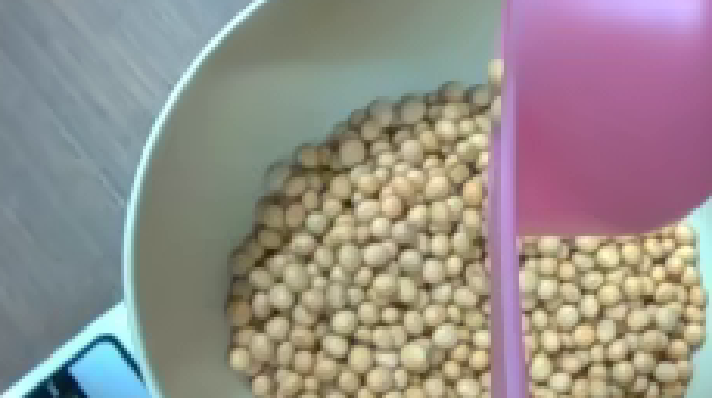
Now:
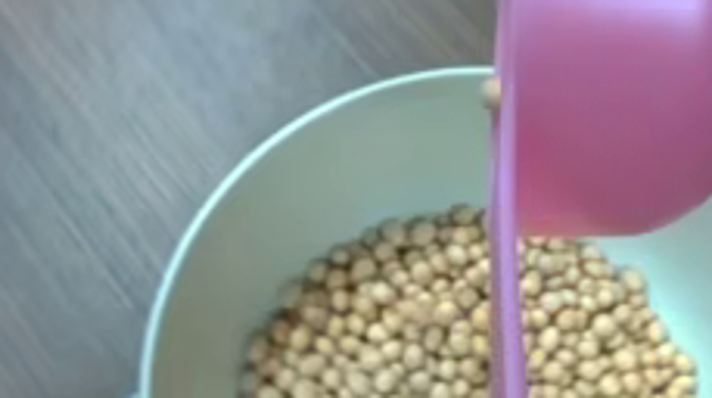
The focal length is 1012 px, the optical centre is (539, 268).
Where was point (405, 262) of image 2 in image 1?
[394, 141]
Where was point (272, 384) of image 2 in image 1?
[262, 267]
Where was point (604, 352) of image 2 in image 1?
hidden
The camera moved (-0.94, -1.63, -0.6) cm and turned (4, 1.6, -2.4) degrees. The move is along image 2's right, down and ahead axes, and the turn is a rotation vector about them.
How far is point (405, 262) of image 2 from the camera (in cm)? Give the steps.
In image 1: (394, 141)
Lens distortion: small
With the camera's turn undone = (394, 141) rotated by (-4, -1.6, 2.4) degrees = (370, 205)
Disparity in y = 205 - 262 = -57 px
Pixels from centre = 205 - 268 = -63 px
Depth = (focal length * move down - pixels from centre * move ahead) / disparity = (1012 * (-1.63) - (-63) * (-0.6)) / (-57) = (-1649.56 - 37.8) / (-57) = -1687.36 / (-57) = 29.6 cm
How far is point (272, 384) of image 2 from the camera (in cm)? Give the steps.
In image 1: (262, 267)
Lens distortion: small
With the camera's turn undone = (262, 267) rotated by (-4, -1.6, 2.4) degrees = (230, 326)
Disparity in y = 326 - 384 = -58 px
Pixels from centre = 326 - 268 = 58 px
Depth = (focal length * move down - pixels from centre * move ahead) / disparity = (1012 * (-1.63) - 58 * (-0.6)) / (-58) = (-1649.56 - (-34.8)) / (-58) = -1614.76 / (-58) = 27.8 cm
